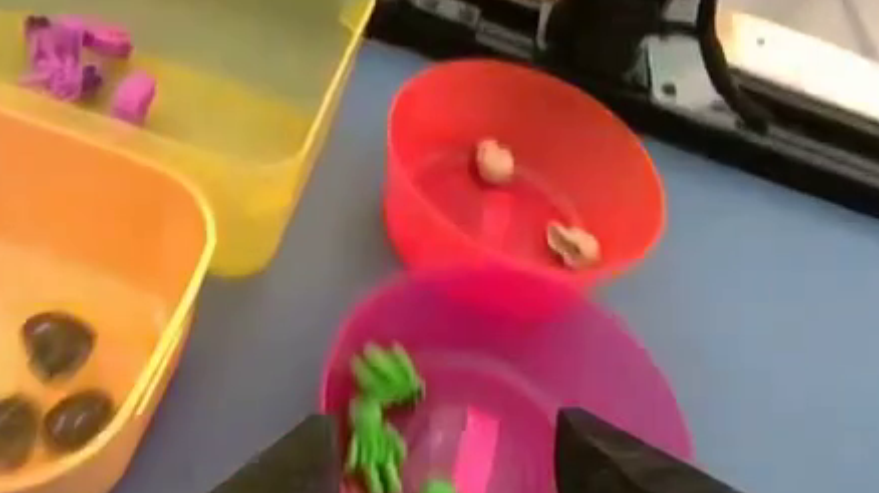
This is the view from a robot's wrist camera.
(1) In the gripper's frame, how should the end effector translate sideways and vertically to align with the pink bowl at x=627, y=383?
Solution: right by 74 millimetres / down by 37 millimetres
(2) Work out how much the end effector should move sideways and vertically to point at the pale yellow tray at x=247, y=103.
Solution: left by 74 millimetres / up by 53 millimetres
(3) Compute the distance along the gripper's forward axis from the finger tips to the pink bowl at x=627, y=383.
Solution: around 109 millimetres
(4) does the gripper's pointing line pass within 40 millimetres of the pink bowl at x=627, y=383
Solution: no
